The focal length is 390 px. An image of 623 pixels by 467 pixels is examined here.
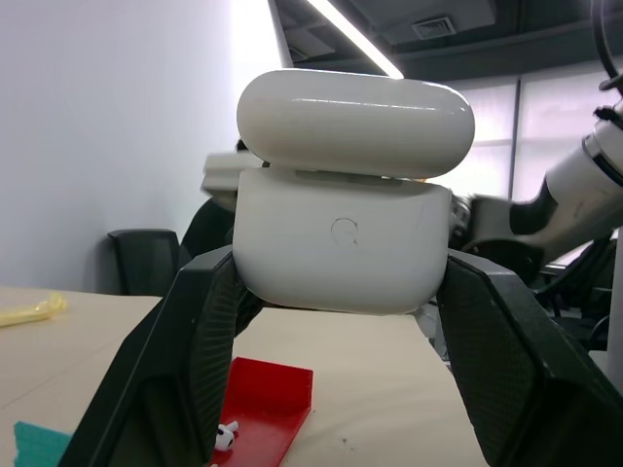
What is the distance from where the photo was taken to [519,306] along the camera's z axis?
0.218ft

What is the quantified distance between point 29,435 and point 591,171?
40.4 centimetres

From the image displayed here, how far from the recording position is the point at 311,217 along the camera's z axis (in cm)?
8.8

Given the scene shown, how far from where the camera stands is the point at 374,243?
86 millimetres

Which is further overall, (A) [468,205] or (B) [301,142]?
(A) [468,205]

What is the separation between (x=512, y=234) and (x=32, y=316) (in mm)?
632

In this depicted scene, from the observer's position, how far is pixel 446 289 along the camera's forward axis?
0.093 metres

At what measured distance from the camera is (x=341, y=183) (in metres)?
0.089

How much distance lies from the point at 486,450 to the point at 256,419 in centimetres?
28.8

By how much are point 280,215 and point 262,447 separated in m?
0.259

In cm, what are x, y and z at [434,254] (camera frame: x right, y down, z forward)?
(2.8, 0.4, 8.7)

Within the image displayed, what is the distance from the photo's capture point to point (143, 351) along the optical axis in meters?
0.063

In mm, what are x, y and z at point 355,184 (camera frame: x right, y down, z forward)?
(10, -12, 89)

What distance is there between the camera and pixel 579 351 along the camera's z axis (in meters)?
0.062

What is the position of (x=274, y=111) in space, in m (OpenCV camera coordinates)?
(-0.007, -0.025, 0.078)

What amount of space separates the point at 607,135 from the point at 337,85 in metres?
0.270

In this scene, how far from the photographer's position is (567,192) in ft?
0.892

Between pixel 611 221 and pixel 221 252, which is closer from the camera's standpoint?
pixel 221 252

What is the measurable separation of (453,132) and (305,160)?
3.1cm

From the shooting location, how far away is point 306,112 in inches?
3.05
